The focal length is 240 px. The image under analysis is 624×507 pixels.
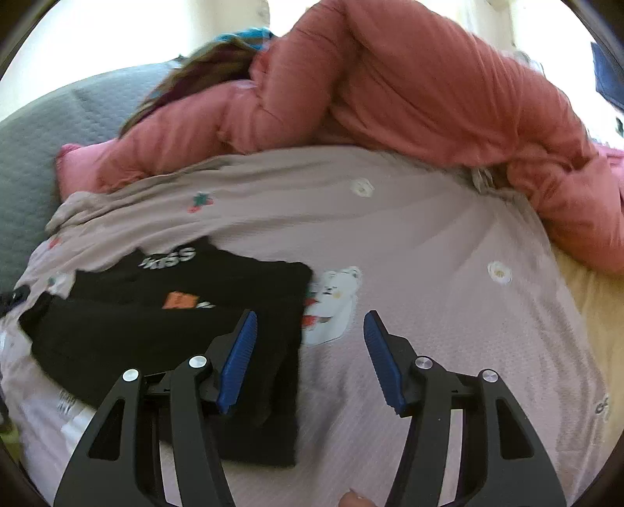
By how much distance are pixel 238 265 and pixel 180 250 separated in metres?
0.102

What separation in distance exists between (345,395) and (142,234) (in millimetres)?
399

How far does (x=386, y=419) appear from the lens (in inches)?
5.33

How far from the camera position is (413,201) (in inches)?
12.58

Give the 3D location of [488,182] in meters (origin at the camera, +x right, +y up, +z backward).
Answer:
(0.314, 0.130, -0.320)

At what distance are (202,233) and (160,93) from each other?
1.713 ft

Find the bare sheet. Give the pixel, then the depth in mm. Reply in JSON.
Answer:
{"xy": [449, 254], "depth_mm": 242}

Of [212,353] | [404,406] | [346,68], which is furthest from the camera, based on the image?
[346,68]

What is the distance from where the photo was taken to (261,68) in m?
0.394

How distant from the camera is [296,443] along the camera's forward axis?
130 mm

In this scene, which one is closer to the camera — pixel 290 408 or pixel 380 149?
pixel 290 408

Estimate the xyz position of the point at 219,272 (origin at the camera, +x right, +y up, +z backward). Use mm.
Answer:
(-103, -18, -261)

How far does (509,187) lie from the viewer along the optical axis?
0.970ft

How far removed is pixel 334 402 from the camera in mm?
153

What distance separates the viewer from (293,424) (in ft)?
0.465

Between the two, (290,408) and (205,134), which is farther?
(205,134)

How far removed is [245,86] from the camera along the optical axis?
0.431m

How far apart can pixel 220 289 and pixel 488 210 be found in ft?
1.292
